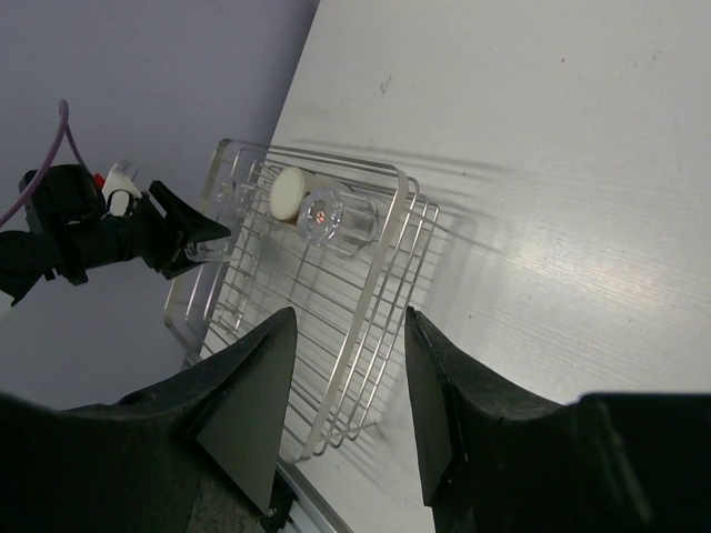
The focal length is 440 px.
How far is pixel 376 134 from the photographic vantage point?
0.595 metres

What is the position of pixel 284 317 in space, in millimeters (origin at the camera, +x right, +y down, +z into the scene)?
(-24, 16, 134)

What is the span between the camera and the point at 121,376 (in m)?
0.763

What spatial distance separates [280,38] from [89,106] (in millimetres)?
346

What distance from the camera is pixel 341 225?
446 millimetres

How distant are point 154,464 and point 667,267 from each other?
383 mm

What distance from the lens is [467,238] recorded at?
0.464 metres

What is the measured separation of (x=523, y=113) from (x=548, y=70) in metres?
0.047

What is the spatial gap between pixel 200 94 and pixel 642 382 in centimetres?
72.9

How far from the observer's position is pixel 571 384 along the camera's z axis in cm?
36.5

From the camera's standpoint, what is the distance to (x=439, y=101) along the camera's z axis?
52.7 cm

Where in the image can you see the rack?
(378, 288)

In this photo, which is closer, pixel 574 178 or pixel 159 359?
pixel 574 178

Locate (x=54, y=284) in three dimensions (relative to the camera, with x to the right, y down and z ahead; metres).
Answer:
(-0.472, 0.032, 0.657)

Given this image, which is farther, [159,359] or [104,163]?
[159,359]

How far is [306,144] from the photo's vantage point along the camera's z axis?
2.314 ft

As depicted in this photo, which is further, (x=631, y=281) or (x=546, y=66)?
(x=546, y=66)

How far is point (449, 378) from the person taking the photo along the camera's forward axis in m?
0.085
